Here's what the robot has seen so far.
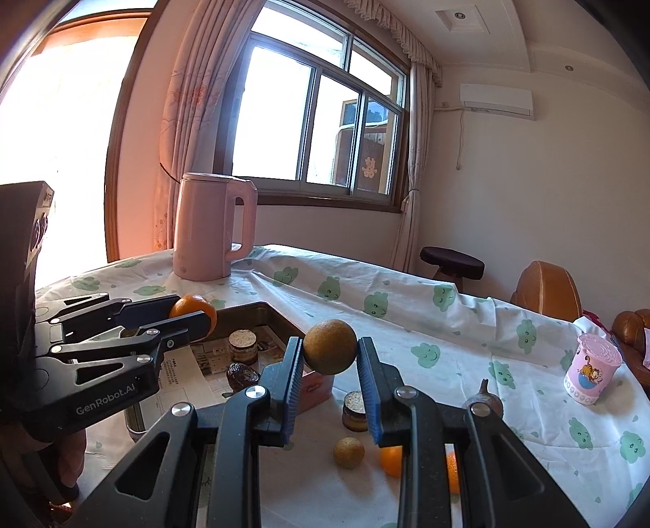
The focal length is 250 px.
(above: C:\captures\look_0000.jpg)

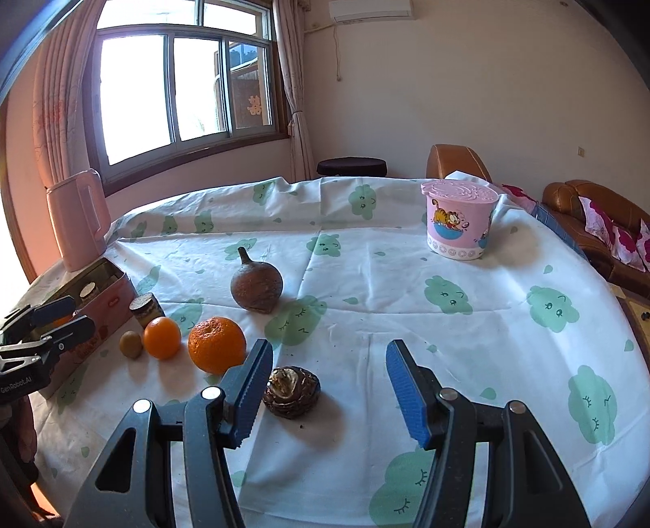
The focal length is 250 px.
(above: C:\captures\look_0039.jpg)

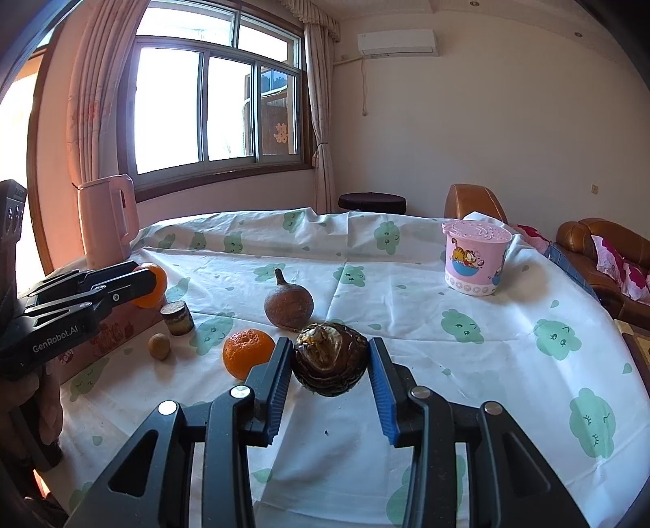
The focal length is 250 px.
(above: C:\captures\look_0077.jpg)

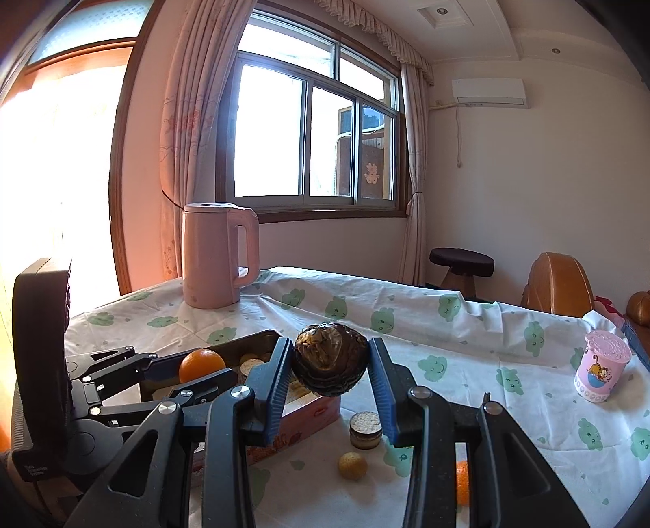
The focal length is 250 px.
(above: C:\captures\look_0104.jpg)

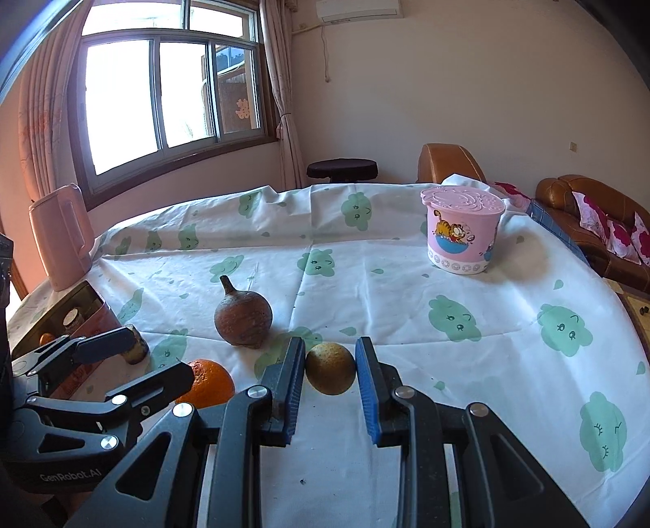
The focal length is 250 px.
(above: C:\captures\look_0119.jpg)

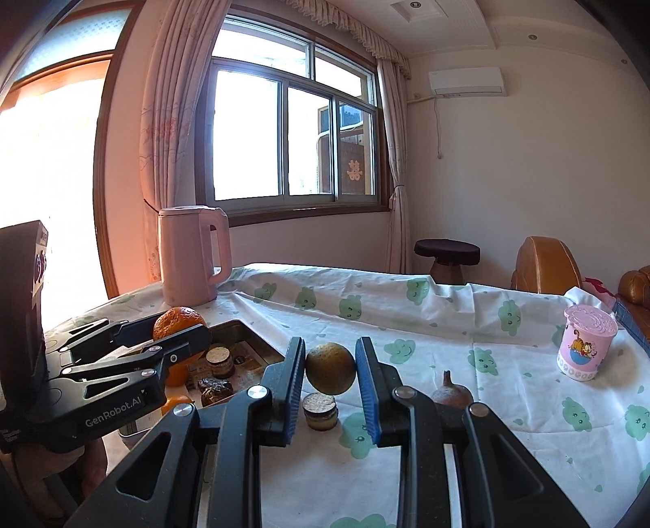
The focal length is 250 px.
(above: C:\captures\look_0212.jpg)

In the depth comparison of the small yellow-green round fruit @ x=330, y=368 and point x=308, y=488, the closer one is the small yellow-green round fruit @ x=330, y=368.
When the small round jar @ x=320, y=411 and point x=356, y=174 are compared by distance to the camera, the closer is the small round jar @ x=320, y=411.
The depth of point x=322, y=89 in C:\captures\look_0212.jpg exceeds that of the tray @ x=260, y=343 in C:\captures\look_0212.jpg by 48 inches.
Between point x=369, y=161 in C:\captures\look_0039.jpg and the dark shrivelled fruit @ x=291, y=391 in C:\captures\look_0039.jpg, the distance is 85 inches.
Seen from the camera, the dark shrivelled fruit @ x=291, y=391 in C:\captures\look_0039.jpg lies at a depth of 5 inches.
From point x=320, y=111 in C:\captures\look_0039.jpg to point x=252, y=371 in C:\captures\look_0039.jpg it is 105 inches.
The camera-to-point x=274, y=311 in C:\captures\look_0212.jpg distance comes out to 18 inches.
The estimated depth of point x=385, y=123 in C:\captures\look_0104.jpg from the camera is 80 inches.
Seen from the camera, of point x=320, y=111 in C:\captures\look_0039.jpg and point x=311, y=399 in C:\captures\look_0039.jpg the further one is point x=320, y=111 in C:\captures\look_0039.jpg.
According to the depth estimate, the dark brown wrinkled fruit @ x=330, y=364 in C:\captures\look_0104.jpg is 4 inches from the camera.
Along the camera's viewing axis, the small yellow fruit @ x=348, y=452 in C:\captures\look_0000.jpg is 6 inches out.
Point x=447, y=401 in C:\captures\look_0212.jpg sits 8 inches from the camera.
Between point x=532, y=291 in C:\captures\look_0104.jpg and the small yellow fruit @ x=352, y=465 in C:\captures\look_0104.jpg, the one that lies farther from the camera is point x=532, y=291 in C:\captures\look_0104.jpg.
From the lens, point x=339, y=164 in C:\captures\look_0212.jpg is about 73 inches away.
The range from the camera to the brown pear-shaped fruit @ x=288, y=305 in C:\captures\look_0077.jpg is 9 inches.
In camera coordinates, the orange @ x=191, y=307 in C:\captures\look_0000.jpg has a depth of 6 inches.
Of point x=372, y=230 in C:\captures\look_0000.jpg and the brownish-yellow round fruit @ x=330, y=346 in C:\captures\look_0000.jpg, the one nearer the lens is the brownish-yellow round fruit @ x=330, y=346 in C:\captures\look_0000.jpg.
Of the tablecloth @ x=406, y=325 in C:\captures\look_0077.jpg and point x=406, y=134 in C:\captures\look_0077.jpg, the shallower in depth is the tablecloth @ x=406, y=325 in C:\captures\look_0077.jpg.
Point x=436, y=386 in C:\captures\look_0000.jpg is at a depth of 10 inches.
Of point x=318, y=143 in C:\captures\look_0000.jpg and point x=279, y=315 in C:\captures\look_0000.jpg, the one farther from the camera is point x=318, y=143 in C:\captures\look_0000.jpg.
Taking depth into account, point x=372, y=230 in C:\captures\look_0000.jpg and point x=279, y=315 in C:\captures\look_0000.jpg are 76 inches apart.
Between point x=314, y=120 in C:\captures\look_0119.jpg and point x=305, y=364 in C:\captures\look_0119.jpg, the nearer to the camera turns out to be point x=305, y=364 in C:\captures\look_0119.jpg.
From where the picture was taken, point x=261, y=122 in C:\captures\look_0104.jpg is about 49 inches away.
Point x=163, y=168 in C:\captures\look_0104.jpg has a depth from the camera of 33 inches.
